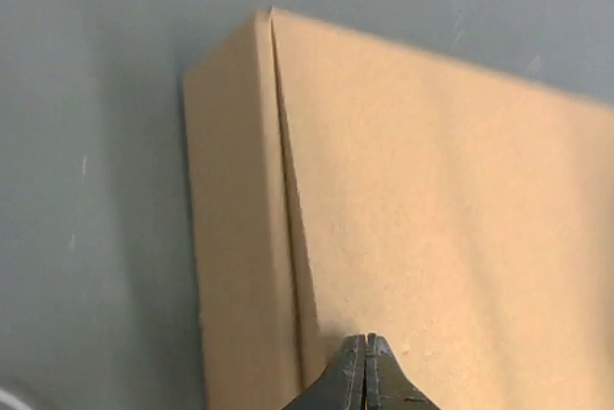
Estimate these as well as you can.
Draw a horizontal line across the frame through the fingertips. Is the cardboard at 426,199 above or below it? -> above
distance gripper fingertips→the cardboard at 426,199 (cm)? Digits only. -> 6.7
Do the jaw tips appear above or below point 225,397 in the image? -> above
